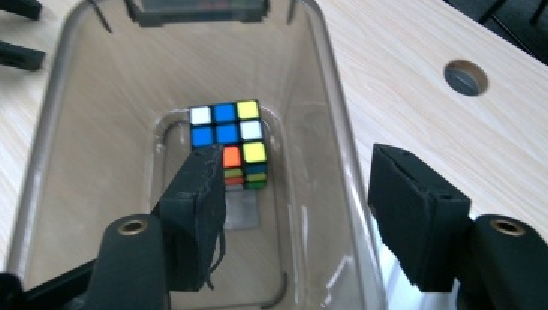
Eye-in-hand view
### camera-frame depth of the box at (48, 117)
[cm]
17.0cm

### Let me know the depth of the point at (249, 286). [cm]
26.2cm

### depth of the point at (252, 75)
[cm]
29.1cm

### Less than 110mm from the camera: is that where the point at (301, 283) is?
no

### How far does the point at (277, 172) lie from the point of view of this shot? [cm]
30.0cm

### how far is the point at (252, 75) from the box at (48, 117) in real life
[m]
0.166m

